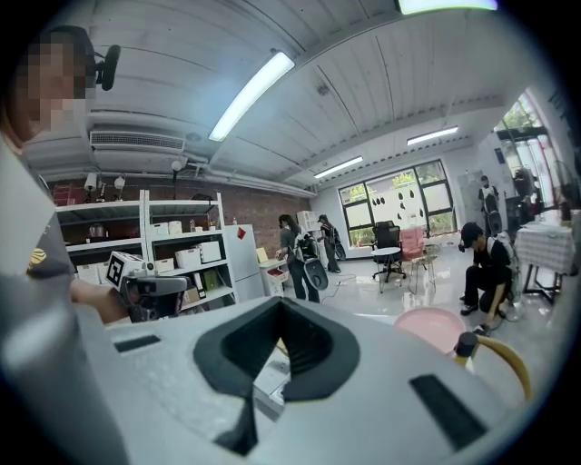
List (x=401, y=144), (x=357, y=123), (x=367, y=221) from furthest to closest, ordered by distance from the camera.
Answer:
(x=367, y=221)
(x=401, y=144)
(x=357, y=123)

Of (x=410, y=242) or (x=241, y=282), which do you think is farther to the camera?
(x=410, y=242)

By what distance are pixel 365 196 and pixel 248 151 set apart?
154.38 inches

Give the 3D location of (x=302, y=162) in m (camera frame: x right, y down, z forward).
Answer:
(0.396, -1.752, 3.210)

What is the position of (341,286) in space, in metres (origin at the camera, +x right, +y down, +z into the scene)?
(1.133, 1.129, 2.616)

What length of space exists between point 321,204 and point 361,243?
2031 millimetres

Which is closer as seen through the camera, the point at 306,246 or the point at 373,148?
the point at 306,246

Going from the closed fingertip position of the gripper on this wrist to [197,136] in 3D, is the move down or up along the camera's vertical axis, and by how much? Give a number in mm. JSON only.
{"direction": "up", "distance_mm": 1200}

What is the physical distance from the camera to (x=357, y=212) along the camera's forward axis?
4466 millimetres

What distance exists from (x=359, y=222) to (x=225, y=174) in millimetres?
4312

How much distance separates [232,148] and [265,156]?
739 millimetres

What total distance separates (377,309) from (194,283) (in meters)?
2.483

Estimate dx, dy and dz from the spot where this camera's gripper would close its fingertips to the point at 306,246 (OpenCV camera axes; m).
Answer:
(0.302, 0.170, 1.955)

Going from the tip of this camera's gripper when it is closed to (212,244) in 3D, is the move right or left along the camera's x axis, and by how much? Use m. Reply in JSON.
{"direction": "left", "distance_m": 1.033}

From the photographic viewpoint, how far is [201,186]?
2.397m

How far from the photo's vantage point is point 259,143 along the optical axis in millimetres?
2250

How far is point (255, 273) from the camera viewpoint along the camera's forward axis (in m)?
2.287

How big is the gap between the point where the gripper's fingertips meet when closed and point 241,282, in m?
2.184

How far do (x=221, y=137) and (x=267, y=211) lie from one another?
2318mm

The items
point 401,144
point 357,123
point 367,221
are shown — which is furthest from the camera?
point 367,221

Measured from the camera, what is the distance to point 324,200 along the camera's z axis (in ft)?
16.287

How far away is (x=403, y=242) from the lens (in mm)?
2744

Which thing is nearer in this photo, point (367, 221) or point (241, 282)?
point (241, 282)

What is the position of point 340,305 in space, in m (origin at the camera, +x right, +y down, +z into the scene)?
(0.858, 1.172, 1.948)

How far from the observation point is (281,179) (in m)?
3.727

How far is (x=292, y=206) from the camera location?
4.519m

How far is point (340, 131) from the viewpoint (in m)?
2.186
